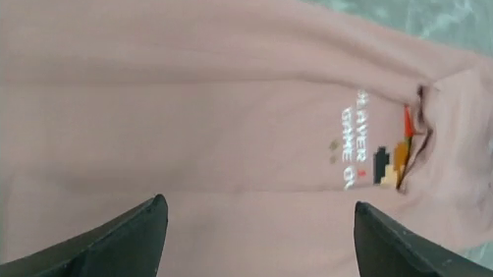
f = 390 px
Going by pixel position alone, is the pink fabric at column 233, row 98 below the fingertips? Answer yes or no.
no
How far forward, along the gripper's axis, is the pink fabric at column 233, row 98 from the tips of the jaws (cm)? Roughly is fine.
15 cm
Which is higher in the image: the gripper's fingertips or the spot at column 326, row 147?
the spot at column 326, row 147
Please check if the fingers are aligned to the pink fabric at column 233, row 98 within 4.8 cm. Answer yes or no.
no
